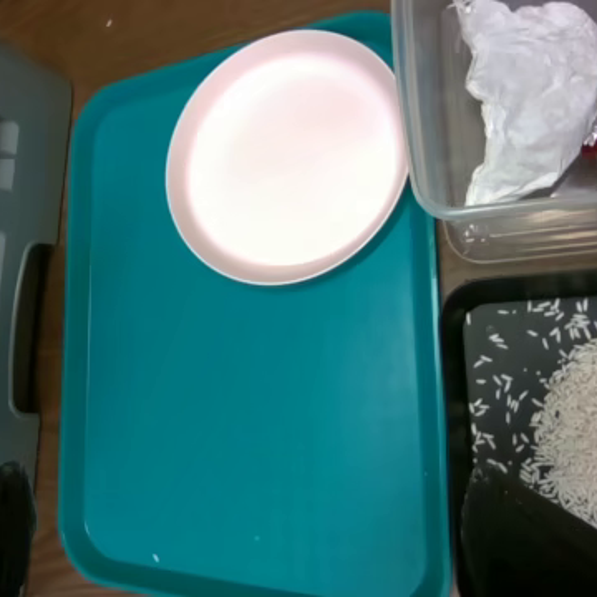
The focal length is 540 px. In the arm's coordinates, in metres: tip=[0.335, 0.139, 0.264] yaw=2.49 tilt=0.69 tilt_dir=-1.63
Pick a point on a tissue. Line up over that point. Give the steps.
Tissue: pixel (536, 47)
Where the gripper would land: (426, 403)
Offset right in the image ~ 0.072 m
Offset up in the image ~ 0.203 m
Image right, in the arm's axes = (cos(yaw), sin(yaw)) = (cos(2.49), sin(2.49)) = (-0.795, 0.606)
Image up, in the arm's axes = (-sin(yaw), cos(yaw)) = (-0.606, -0.795)
Move = offset right * image right + offset up * image up = 0.072 * (-0.795, 0.606) + 0.203 * (-0.606, -0.795) = (-0.180, -0.118) m
New position = tip + move = (0.335, 0.139) + (-0.180, -0.118) = (0.155, 0.021) m
Distance to move = sqrt((-0.180)**2 + (-0.118)**2) = 0.215 m
Lined up already (within 0.02 m)? 0.215 >= 0.02, so no
